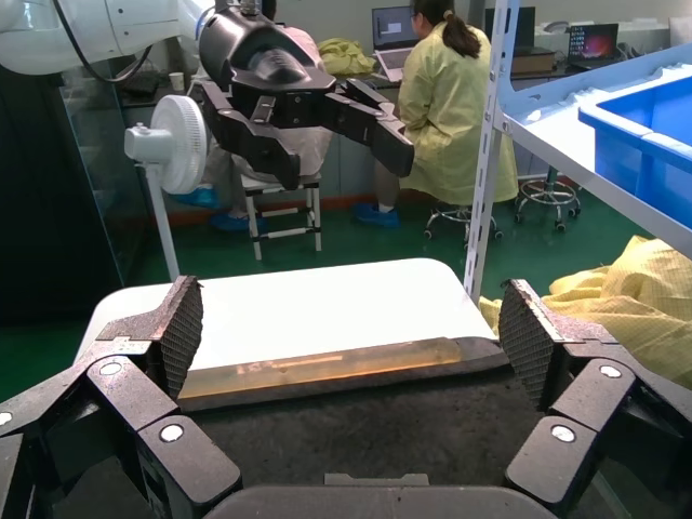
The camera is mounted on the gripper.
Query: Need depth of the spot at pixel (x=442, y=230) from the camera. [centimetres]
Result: around 257.8 centimetres
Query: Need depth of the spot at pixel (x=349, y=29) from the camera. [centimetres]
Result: around 267.9 centimetres
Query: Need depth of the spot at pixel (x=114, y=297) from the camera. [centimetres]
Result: around 75.2 centimetres
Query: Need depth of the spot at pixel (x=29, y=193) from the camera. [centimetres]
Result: around 159.3 centimetres
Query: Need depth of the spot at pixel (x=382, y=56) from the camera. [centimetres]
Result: around 262.4 centimetres
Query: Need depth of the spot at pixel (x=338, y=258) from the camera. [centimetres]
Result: around 232.6 centimetres
